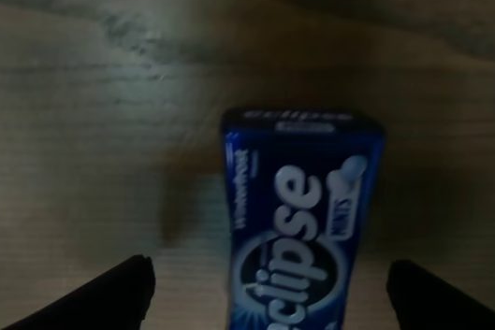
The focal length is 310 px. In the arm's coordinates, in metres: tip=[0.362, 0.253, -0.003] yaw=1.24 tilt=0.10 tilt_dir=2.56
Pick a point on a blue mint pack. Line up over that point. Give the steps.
Blue mint pack: at (299, 227)
Going straight down, the gripper lands at: (275, 258)
Error right in the image: about 0.005 m
Error up in the image: about 0.024 m
Image right, in the arm's axes = (cos(yaw), sin(yaw)) = (cos(1.24), sin(1.24)) = (0.325, 0.946)
Image up, in the arm's axes = (-sin(yaw), cos(yaw)) = (-0.946, 0.325)
Move = error right * image right + error up * image up = 0.005 * (0.325, 0.946) + 0.024 * (-0.946, 0.325) = (-0.021, 0.013) m
Goal = tip + move = (0.362, 0.253) + (-0.021, 0.013) = (0.341, 0.266) m
Length of the move = sqrt((-0.021)^2 + 0.013^2) = 0.025 m
Lined up before moving (within 0.02 m)? 0.025 >= 0.02, so no
